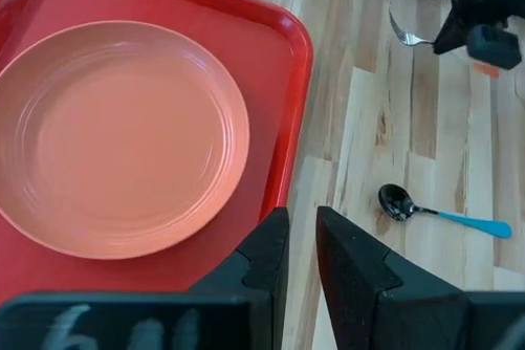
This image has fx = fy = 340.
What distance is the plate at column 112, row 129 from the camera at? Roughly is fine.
36cm.
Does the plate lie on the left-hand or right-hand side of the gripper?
Left.
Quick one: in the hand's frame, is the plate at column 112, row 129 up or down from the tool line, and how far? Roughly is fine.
Down by 3cm.
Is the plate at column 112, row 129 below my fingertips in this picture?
No.
